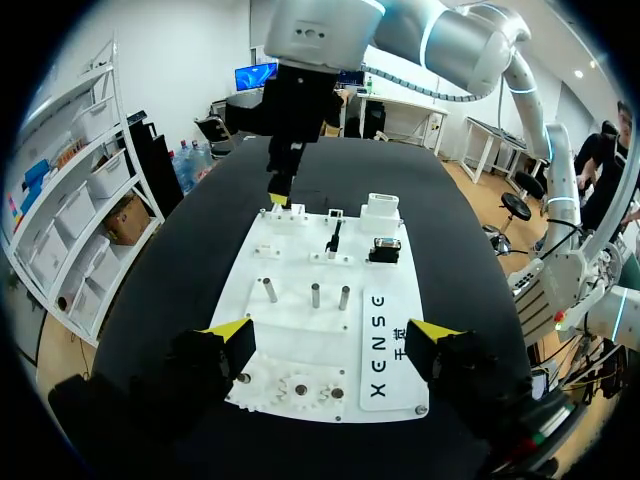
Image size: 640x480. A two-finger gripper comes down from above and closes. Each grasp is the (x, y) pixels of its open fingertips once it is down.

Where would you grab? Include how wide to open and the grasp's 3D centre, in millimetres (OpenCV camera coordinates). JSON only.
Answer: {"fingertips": [[355, 211], [407, 219]], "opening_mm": 84, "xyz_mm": [81, -46, 318]}

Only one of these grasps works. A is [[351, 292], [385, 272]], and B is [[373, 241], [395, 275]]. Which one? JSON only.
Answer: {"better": "B", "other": "misses"}

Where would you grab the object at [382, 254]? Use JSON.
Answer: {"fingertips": [[364, 255], [402, 261]]}

